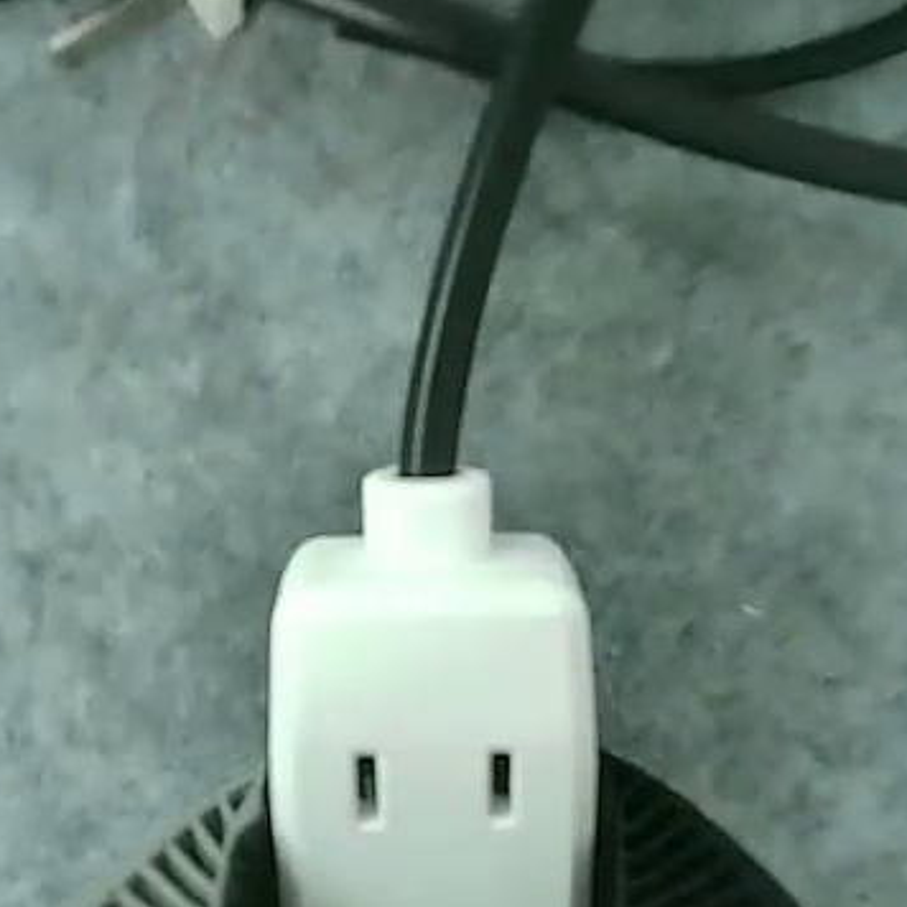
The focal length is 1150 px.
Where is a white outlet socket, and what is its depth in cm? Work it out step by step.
Position in the image: (436, 796)
Endpoints: (268, 760), (597, 760)
Apparent size = 597 - 268 = 329 px
Physical size: about 3.1 cm
Depth = focal length * physical size / apparent size = 1150 * 3.1 / 329 = 10.8 cm
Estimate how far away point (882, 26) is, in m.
0.128
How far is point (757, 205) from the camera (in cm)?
13.2
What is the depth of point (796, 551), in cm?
13.7
